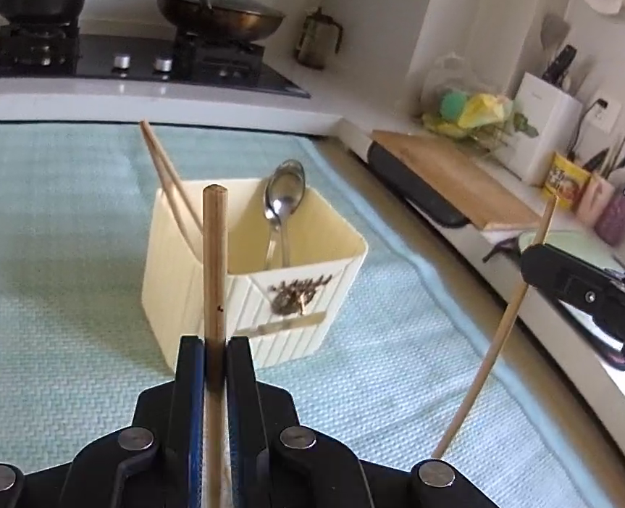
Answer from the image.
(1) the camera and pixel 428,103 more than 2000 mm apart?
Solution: No.
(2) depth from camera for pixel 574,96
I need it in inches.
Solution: Roughly 37.9 in.
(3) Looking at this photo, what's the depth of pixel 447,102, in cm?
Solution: Roughly 101.3 cm.
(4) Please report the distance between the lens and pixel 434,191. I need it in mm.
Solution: Roughly 729 mm.
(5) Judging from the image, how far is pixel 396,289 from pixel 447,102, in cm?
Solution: Roughly 63.2 cm.
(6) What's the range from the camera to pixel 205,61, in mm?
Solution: Roughly 940 mm.
